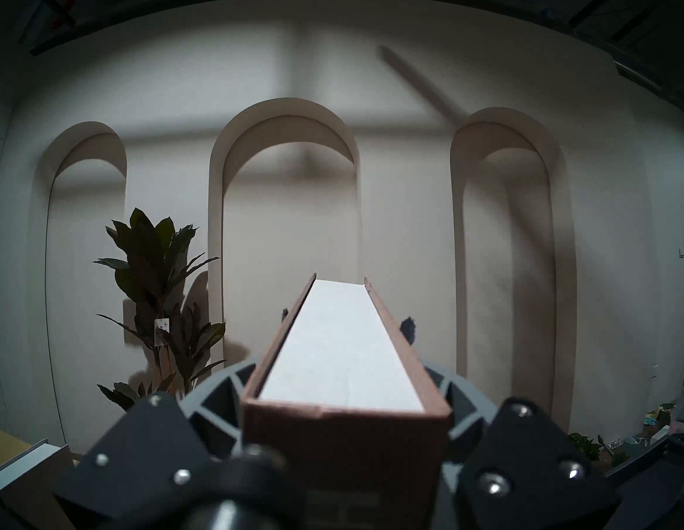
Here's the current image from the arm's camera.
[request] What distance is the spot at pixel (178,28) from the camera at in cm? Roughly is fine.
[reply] 149 centimeters.
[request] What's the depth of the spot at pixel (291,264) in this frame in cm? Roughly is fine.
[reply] 164 centimeters.
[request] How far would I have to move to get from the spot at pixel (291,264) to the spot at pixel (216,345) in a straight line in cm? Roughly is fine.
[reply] 62 centimeters.
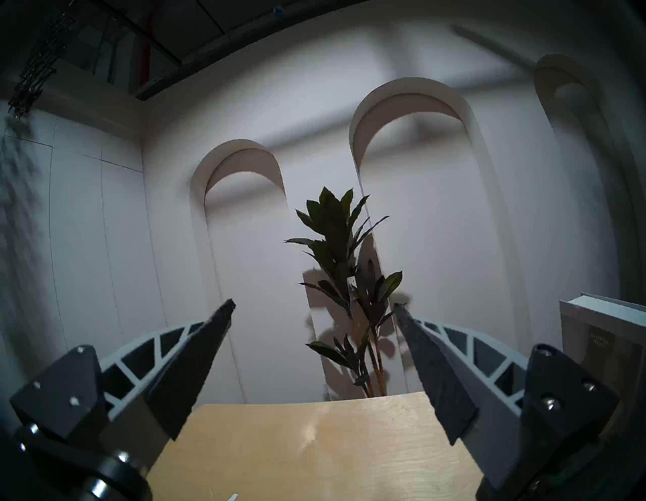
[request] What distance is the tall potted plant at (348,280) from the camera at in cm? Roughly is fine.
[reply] 136 centimeters.
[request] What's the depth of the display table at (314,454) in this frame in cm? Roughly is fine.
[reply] 46 centimeters.
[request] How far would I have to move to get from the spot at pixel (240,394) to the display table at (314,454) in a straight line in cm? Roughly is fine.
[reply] 172 centimeters.
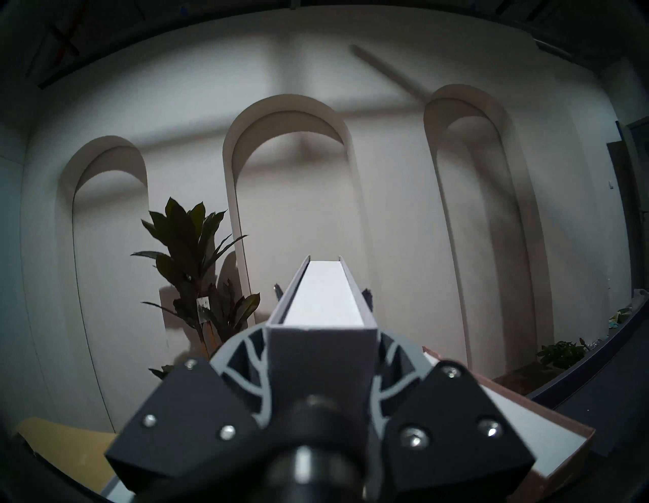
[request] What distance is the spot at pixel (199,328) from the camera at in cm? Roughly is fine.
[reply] 123 centimeters.
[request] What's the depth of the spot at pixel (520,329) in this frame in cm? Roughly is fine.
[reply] 169 centimeters.
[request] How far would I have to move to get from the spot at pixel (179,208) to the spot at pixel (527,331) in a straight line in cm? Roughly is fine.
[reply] 248 centimeters.
